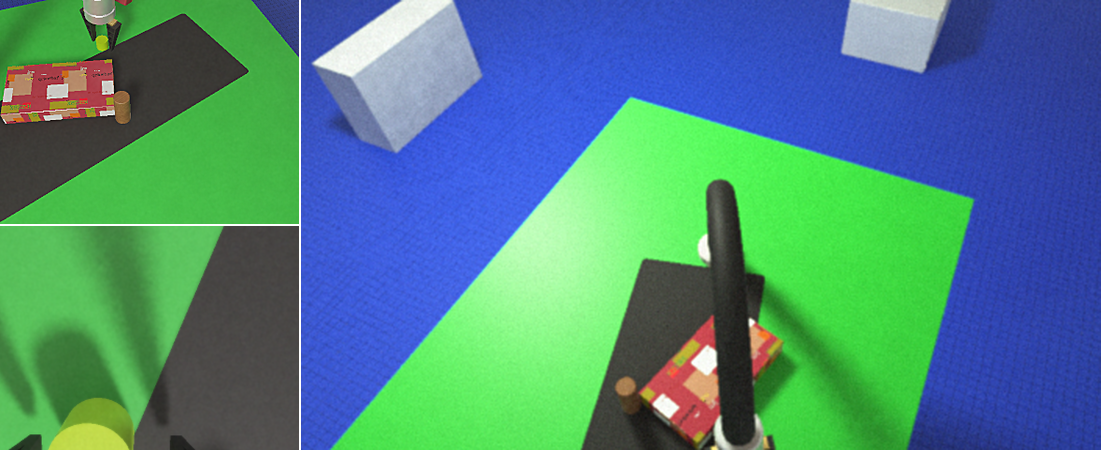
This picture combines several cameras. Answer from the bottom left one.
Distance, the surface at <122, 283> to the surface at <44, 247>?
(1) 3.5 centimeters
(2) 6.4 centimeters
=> 1
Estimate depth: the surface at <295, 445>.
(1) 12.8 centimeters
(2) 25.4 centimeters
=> 1
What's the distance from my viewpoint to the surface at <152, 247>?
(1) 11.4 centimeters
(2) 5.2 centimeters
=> 1
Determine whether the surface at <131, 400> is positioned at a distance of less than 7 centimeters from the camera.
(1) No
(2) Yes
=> 1
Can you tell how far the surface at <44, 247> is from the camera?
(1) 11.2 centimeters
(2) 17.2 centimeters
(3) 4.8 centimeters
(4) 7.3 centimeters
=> 1
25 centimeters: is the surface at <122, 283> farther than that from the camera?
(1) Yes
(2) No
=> 2
